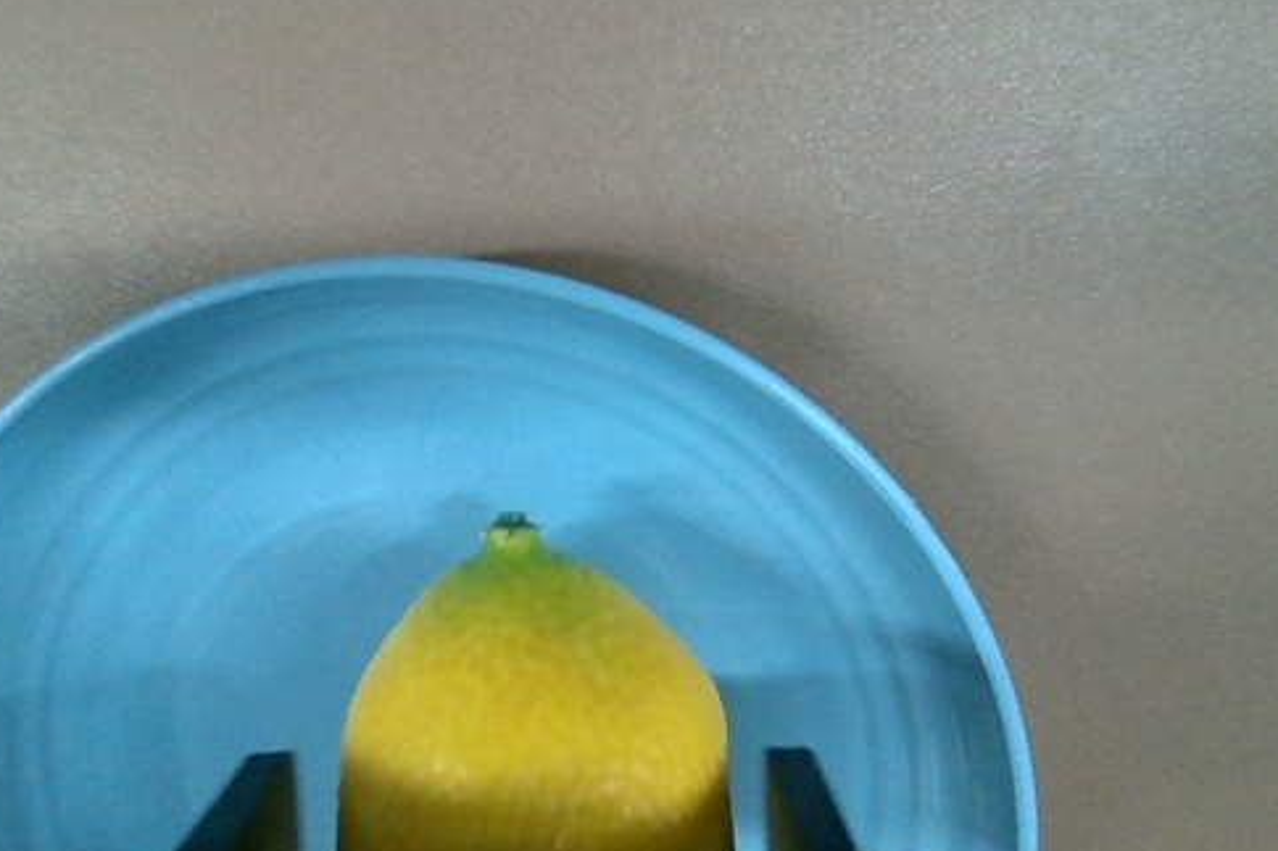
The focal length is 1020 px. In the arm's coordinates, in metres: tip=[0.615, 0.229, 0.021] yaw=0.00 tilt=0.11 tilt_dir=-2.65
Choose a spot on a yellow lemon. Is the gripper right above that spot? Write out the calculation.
Yellow lemon: at (538, 696)
Where the gripper would land: (531, 781)
Error right in the picture ≈ 0.005 m
Error up in the picture ≈ 0.026 m
Picture right, in the arm's axes = (cos(yaw), sin(yaw)) = (cos(0.00), sin(0.00)) = (1.000, 0.000)
Picture up, in the arm's axes = (-sin(yaw), cos(yaw)) = (0.000, 1.000)
Move = error right * picture right + error up * picture up = 0.005 * (1.000, 0.000) + 0.026 * (0.000, 1.000) = (0.005, 0.026) m
Target = tip + move = (0.615, 0.229) + (0.005, 0.026) = (0.620, 0.255) m
Distance to move = sqrt(0.005^2 + 0.026^2) = 0.026 m
Lined up (within 0.02 m)? 0.026 >= 0.02, so no
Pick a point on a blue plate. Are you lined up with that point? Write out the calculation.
Blue plate: at (146, 538)
Where the gripper would land: (531, 781)
Error right in the picture ≈ -0.073 m
Error up in the picture ≈ 0.034 m
Picture right, in the arm's axes = (cos(yaw), sin(yaw)) = (cos(0.00), sin(0.00)) = (1.000, 0.000)
Picture up, in the arm's axes = (-sin(yaw), cos(yaw)) = (0.000, 1.000)
Move = error right * picture right + error up * picture up = -0.073 * (1.000, 0.000) + 0.034 * (0.000, 1.000) = (-0.073, 0.034) m
Target = tip + move = (0.615, 0.229) + (-0.073, 0.034) = (0.542, 0.263) m
Distance to move = sqrt((-0.073)^2 + 0.034^2) = 0.081 m
Lined up (within 0.02 m)? 0.081 >= 0.02, so no
